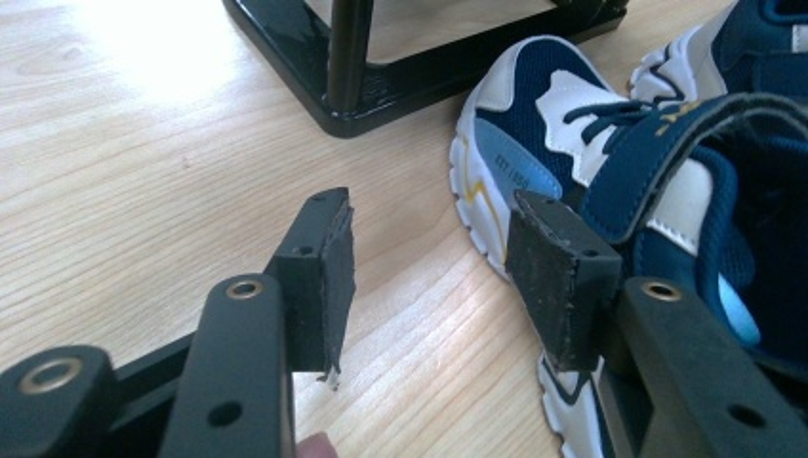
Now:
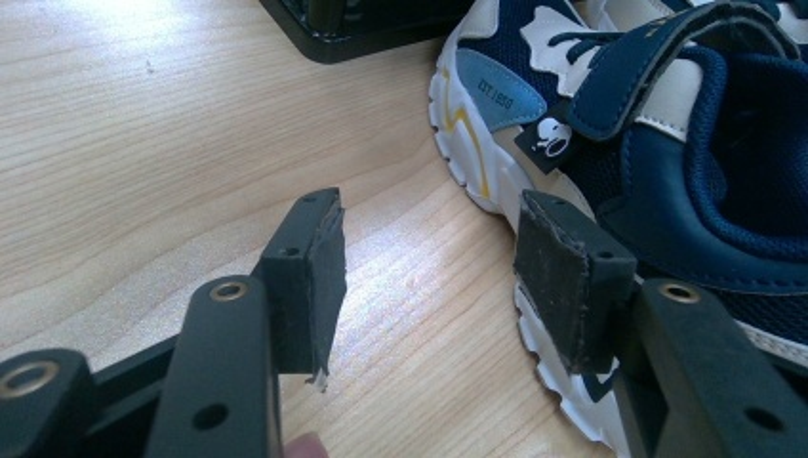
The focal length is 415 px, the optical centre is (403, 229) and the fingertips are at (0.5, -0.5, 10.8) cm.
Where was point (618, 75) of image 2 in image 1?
[629, 174]
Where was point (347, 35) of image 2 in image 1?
[366, 110]
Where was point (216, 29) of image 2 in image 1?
[246, 114]
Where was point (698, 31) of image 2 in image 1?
[710, 129]
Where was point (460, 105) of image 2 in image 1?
[478, 178]
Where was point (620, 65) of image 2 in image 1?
[631, 164]
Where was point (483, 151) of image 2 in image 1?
[501, 226]
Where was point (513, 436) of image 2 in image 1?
out of view
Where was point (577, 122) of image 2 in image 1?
[590, 219]
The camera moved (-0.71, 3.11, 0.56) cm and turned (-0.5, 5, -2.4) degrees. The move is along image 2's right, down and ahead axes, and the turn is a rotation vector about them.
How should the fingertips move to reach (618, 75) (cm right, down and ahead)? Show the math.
Match in image 1: (629, 174)
Lens distortion: small
With the camera's turn undone = (629, 174) rotated by (0.5, -5, 2.4) degrees = (586, 181)
Disparity in y = 181 - 75 = 106 px
Pixels from centre = 181 - 229 = -48 px
Depth = (focal length * move down - pixels from centre * move ahead) / disparity = (415 * 3.11 - (-48) * 0.56) / 106 = (1290.65 - (-26.88)) / 106 = 1317.53 / 106 = 12.4 cm
Right of the camera = (x - centre x) * depth / focal length = (618 - 403) * 12.4 / 415 = 6.4 cm
Down from the camera = (y - centre y) * depth / focal length = (75 - 229) * 12.4 / 415 = -4.6 cm
From the fingertips = (right, down, depth) - fingertips = (6.4, -4.6, 12.4) - (0.5, -0.5, 10.8) = (5.9, -4.1, 1.6) cm
Would the fingertips close on that exact spot? no
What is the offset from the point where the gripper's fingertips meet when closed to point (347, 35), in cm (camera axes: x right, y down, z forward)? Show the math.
Match in image 1: (366, 110)
Lens distortion: small
With the camera's turn undone = (366, 110) rotated by (0.5, -5, 2.4) degrees = (334, 102)
Disparity in y = 102 - 35 = 67 px
Pixels from centre = 102 - 229 = -127 px
Depth = (focal length * move down - pixels from centre * move ahead) / disparity = (415 * 3.11 - (-127) * 0.56) / 67 = (1290.65 - (-71.12)) / 67 = 1361.77 / 67 = 20.3 cm
Right of the camera = (x - centre x) * depth / focal length = (347 - 403) * 20.3 / 415 = -2.7 cm
Down from the camera = (y - centre y) * depth / focal length = (35 - 229) * 20.3 / 415 = -9.5 cm
From the fingertips = (right, down, depth) - fingertips = (-2.7, -9.5, 20.3) - (0.5, -0.5, 10.8) = (-3.2, -9.0, 9.5) cm
Would the fingertips close on that exact spot? no
